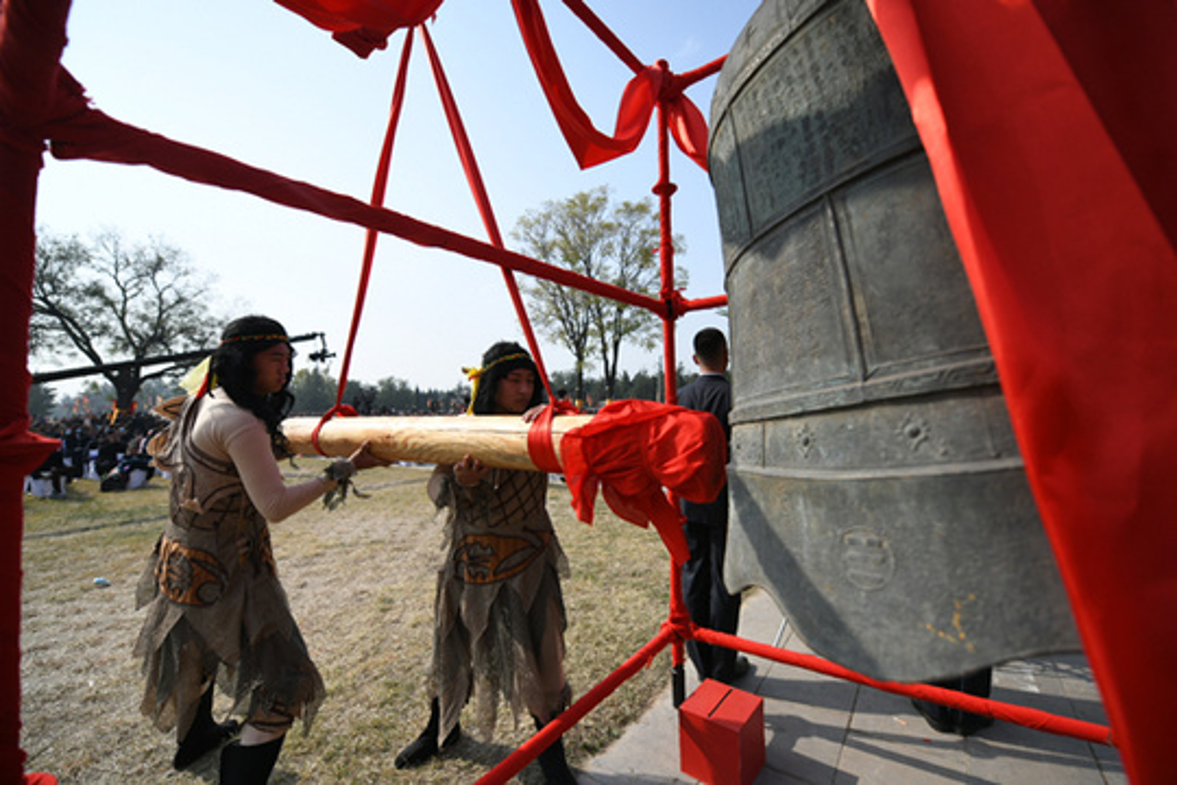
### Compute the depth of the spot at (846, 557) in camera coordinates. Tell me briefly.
The spot at (846, 557) sits 1023mm from the camera.

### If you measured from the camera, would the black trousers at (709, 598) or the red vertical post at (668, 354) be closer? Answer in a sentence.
Weighing the black trousers at (709, 598) against the red vertical post at (668, 354) for camera distance, the nearer is the red vertical post.

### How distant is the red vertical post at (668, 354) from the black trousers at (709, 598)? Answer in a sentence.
The vector from the black trousers at (709, 598) to the red vertical post at (668, 354) has a length of 1499mm.

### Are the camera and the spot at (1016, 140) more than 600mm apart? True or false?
true

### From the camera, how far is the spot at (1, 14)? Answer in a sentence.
The estimated depth of the spot at (1, 14) from the camera is 948mm.

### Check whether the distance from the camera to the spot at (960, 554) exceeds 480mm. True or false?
true

